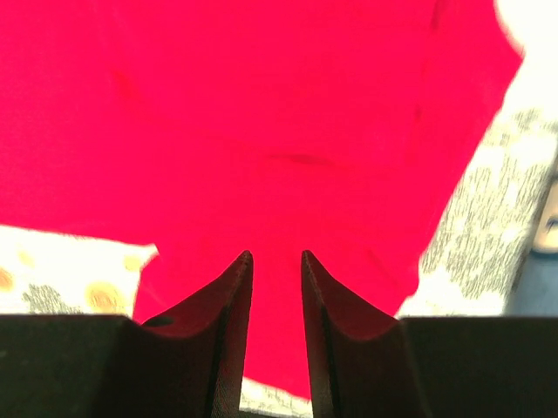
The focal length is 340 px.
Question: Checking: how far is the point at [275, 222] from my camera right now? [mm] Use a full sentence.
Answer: In this image, the depth of the point at [275, 222] is roughly 246 millimetres.

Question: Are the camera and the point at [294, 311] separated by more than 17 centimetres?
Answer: yes

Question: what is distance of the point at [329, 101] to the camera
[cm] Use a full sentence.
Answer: From the viewpoint of this photo, the point at [329, 101] is 21 centimetres away.

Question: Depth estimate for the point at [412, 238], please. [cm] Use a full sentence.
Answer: From where the picture was taken, the point at [412, 238] is about 24 centimetres away.

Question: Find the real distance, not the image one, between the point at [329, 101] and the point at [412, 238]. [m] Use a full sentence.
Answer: Measured in 3D, the distance from the point at [329, 101] to the point at [412, 238] is 0.11 metres.

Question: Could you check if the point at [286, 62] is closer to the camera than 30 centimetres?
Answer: yes

